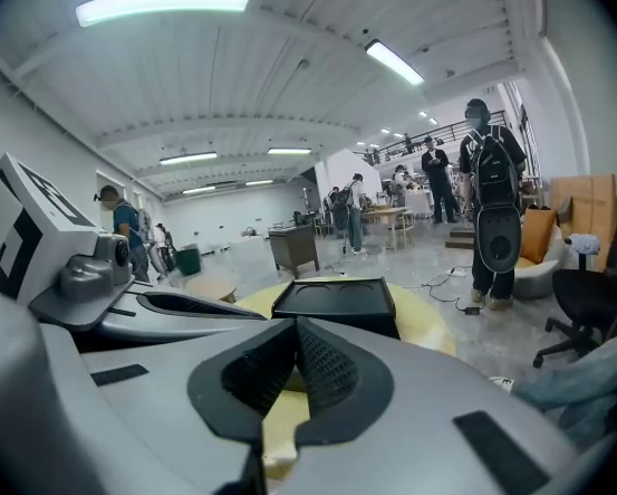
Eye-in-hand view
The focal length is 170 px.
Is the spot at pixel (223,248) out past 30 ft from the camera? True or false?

false

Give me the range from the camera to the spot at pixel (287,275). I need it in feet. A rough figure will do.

about 10 ft

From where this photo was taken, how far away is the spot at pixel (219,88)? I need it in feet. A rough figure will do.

about 5 ft

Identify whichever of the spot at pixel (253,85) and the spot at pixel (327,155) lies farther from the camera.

the spot at pixel (327,155)

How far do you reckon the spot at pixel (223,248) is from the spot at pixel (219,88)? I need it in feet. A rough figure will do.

about 14 ft

